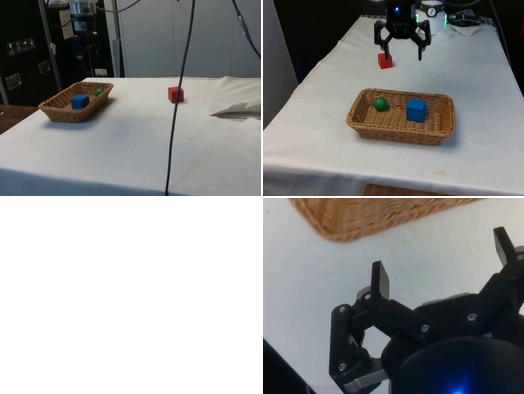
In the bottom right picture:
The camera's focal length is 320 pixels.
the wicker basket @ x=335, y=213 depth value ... 40.0 cm.
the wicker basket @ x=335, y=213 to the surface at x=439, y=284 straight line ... 19.7 cm.
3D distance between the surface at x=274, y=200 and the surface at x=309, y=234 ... 6.1 cm.
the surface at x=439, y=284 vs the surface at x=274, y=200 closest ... The surface at x=274, y=200.
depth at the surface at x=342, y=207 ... 40.7 cm.
